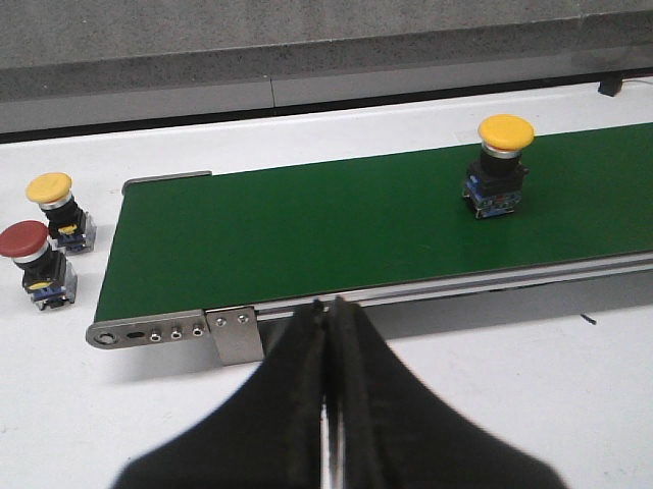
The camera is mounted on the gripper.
Distance of the surface at (18, 24) from the lens? Report lengths in inches. 24.7
Find which of the surface at (153, 303) and the surface at (532, 304) lies farther from the camera. surface at (532, 304)
Report the depth value at the surface at (422, 386). Report lengths in inches. 3.1
The surface at (18, 24) is how far from the surface at (532, 304)? Report lengths in inches. 26.5
How far into the scene is the surface at (140, 15), counting from the camera? Report lengths in inches. 25.0
Report the depth value at the surface at (202, 86). Report lengths in inches. 23.6
